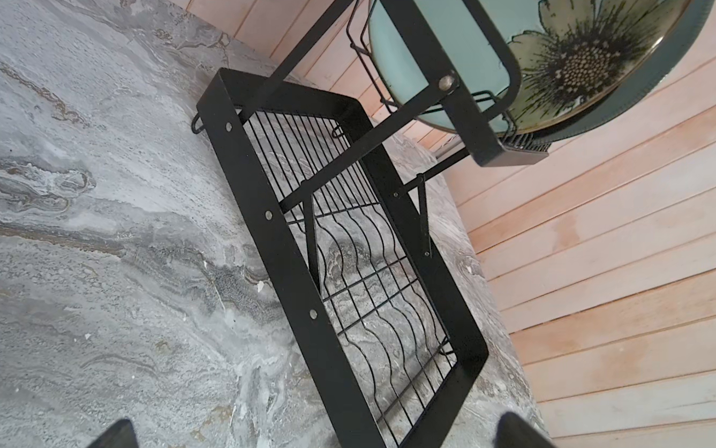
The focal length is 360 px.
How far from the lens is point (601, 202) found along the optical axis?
31.61 inches

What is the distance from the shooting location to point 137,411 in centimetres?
23.5

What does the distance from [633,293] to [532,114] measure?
1.980 feet

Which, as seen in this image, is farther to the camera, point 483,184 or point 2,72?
point 483,184

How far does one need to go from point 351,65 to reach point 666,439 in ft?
2.748

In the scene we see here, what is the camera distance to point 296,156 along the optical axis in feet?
1.664

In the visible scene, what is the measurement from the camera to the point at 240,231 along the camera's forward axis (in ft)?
1.227

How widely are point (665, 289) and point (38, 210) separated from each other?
932 mm

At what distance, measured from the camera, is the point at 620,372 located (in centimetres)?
74.5

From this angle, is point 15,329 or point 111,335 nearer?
point 15,329

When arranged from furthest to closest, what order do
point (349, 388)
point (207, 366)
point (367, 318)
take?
point (367, 318) → point (349, 388) → point (207, 366)

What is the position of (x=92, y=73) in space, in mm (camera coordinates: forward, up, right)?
(320, 135, -256)

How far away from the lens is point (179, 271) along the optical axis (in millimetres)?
303

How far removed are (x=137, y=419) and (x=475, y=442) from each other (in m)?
0.468

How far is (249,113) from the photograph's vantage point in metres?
0.340

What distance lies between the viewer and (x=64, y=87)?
29.4 centimetres

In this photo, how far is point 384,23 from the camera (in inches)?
12.56

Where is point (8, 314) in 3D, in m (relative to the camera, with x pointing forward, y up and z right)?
(0.203, -0.054, -0.222)

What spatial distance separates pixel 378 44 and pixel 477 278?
60.0 cm

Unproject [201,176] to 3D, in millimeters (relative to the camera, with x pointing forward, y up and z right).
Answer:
(367, 47, -169)

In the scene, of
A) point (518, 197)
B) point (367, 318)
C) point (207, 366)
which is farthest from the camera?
point (518, 197)

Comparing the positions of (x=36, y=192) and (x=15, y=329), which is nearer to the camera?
(x=15, y=329)

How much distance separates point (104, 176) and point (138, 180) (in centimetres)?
2.8
